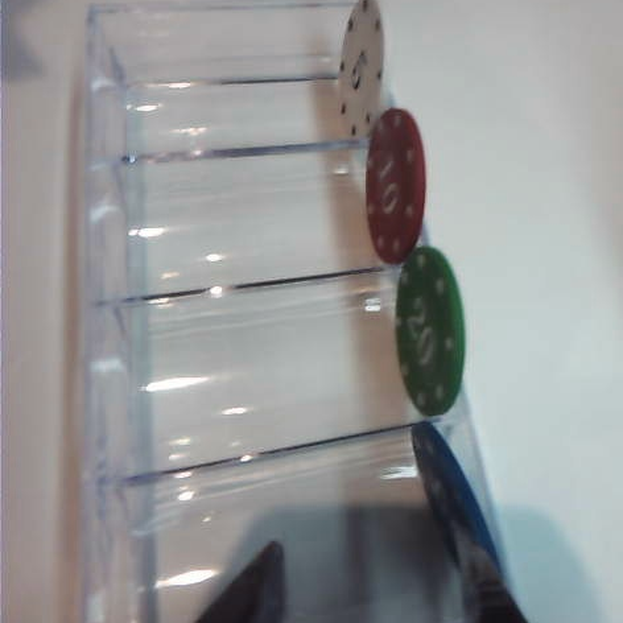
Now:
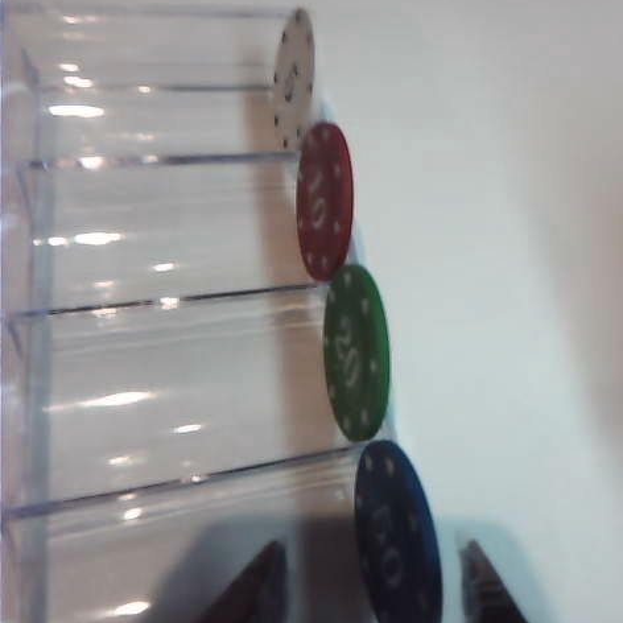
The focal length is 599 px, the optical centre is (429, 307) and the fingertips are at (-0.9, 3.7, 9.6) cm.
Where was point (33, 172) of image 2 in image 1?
[125, 166]
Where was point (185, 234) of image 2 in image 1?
[263, 222]
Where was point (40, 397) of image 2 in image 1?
[141, 377]
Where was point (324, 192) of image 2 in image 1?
[395, 177]
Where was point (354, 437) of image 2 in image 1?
[427, 412]
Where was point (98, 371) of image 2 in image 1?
[191, 352]
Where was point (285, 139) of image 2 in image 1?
[354, 127]
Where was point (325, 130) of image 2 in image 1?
[396, 116]
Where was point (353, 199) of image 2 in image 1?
[425, 183]
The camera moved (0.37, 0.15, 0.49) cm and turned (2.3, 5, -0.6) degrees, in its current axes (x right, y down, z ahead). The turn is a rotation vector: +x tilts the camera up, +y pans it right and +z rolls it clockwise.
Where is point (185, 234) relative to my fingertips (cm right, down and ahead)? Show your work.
Match in image 1: (263, 222)
Lens distortion: small
Without the rotation = (263, 222) rotated by (-2.3, -5, 0.6) degrees = (207, 242)
Parallax in x = 207 − 185 = 22 px
Pixels from centre = 207 − 429 = -222 px
Depth = (focal length × move right − pixels from centre × move ahead) / parallax = (599 × 0.37 − (-222) × 0.49) / 22 = (221.63 − (-108.78)) / 22 = 330.41 / 22 = 15.0 cm
Right of the camera = (x − centre x) × depth / focal length = (185 − 429) × 15.0 / 599 = -6.1 cm
Down from the camera = (y − centre y) × depth / focal length = (234 − 307) × 15.0 / 599 = -1.8 cm
Offset = (right, down, depth) − fingertips = (-6.1, -1.8, 15.0) − (-0.9, 3.7, 9.6) = (-5.2, -5.5, 5.4) cm
If I closed now, would that point be between the fingertips? no
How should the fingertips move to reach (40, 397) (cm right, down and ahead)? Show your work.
Match in image 1: (141, 377)
Lens distortion: small
Without the rotation = (141, 377) rotated by (-2.3, -5, 0.6) degrees = (71, 402)
Parallax in x = 71 − 40 = 31 px
Pixels from centre = 71 − 429 = -358 px
Depth = (focal length × move right − pixels from centre × move ahead) / parallax = (599 × 0.37 − (-358) × 0.49) / 31 = (221.63 − (-175.42)) / 31 = 397.05 / 31 = 12.8 cm
Right of the camera = (x − centre x) × depth / focal length = (40 − 429) × 12.8 / 599 = -8.3 cm
Down from the camera = (y − centre y) × depth / focal length = (397 − 307) × 12.8 / 599 = 1.9 cm
Offset = (right, down, depth) − fingertips = (-8.3, 1.9, 12.8) − (-0.9, 3.7, 9.6) = (-7.4, -1.8, 3.2) cm
If I closed now, would that point be between the fingertips? no
